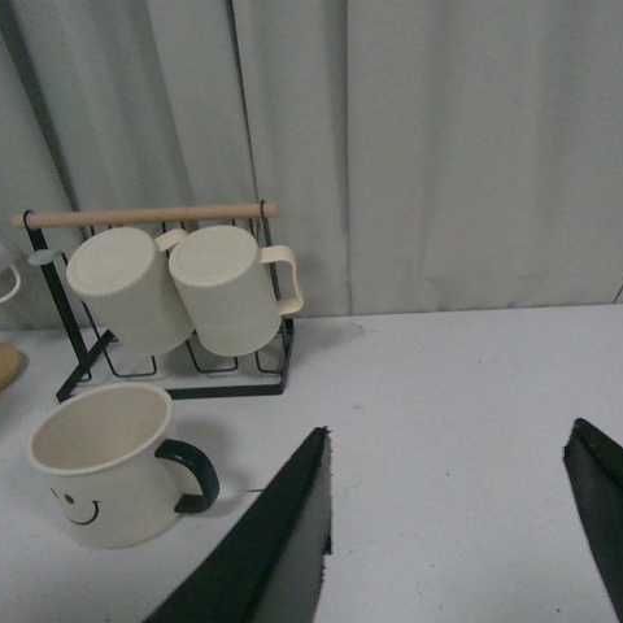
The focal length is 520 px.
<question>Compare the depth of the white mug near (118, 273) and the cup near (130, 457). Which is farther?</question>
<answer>The white mug.</answer>
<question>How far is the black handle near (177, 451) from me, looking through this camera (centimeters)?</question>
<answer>Around 34.5 centimeters.</answer>
